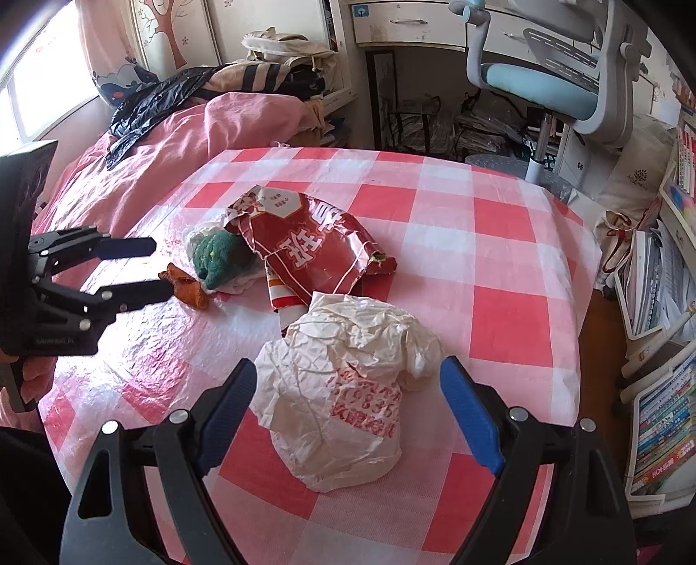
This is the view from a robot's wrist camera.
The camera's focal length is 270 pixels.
Work out whether the crumpled white bag at (344, 391) or the pink quilt at (165, 148) is the more distant one.
1. the crumpled white bag
2. the pink quilt
2
Which of these two is further from the camera: point (517, 182), point (281, 216)?
1. point (281, 216)
2. point (517, 182)
2
Which one's nearer, point (399, 465) or point (172, 420)?
1. point (172, 420)
2. point (399, 465)
1
How far does point (285, 247) lie from the point of view of this shot?
1. 0.258 m
2. 0.157 m
2
From this vantage point, how far off is point (216, 322)?
1. 0.156 m
2. 1.615 m
3. 0.339 m
4. 0.740 m
1
What's the camera depth reading for point (282, 376)?
1. 0.057 m
2. 0.108 m
3. 0.206 m
2
